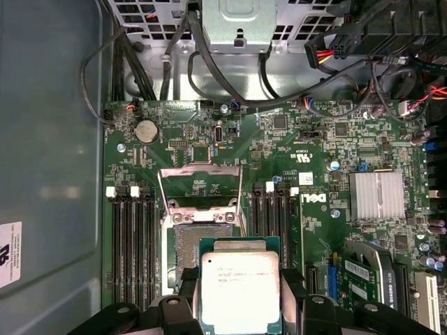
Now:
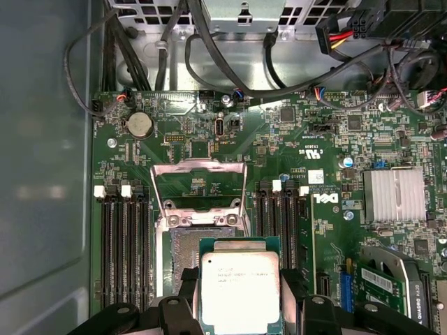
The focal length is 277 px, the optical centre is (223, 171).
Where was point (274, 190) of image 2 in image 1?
[268, 190]
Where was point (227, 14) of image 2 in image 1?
[225, 38]
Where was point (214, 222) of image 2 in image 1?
[214, 220]
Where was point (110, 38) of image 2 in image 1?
[119, 51]
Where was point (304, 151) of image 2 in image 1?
[295, 155]
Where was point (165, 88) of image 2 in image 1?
[169, 98]
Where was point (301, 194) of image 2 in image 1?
[292, 194]
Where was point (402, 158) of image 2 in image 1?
[384, 161]
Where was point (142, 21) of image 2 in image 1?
[148, 37]
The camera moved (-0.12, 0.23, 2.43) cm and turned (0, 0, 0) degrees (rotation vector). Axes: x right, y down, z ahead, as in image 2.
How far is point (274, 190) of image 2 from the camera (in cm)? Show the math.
Same point in image 1: (268, 190)
Lens distortion: small
Without the rotation = (268, 190) rotated by (0, 0, 0) degrees = (268, 190)
Disparity in x = 268 - 274 = -6 px, too small to triangulate
Depth by eye ~ 21.4 cm
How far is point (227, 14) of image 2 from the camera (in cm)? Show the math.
Same point in image 1: (225, 38)
Lens distortion: small
Without the rotation = (225, 38) rotated by (0, 0, 0) degrees = (225, 38)
Disparity in y = 38 - 14 = 24 px
Pixels from centre = 38 - 171 = -133 px
Depth = (focal length * move down - pixels from centre * move ahead) / disparity = (277 * 0.23 - (-133) * 2.43) / 24 = (63.71 - (-323.19)) / 24 = 386.9 / 24 = 16.1 cm
